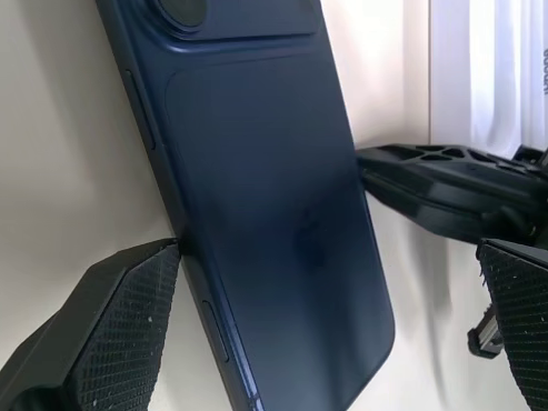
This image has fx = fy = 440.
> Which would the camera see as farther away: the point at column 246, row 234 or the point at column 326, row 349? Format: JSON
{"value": "point at column 326, row 349"}
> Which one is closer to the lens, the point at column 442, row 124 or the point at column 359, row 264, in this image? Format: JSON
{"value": "point at column 359, row 264"}
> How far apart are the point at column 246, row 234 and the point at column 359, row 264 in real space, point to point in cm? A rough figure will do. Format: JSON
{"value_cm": 5}
